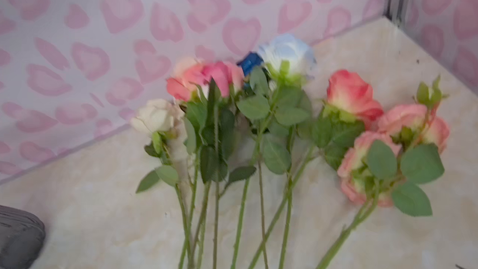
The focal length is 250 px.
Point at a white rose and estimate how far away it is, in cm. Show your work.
Pixel: (287, 48)
Edge pixels: (268, 43), (312, 69)
Size in the image = sqrt((312 - 268)**2 + (69 - 43)**2) = 51 px
True size ~ 7.3 cm
Distance from the camera = focal length * true size / size in the image = 250 * 7.3 / 51 = 35.8 cm
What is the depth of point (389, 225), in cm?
28.0
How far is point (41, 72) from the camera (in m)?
0.43
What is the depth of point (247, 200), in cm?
34.5
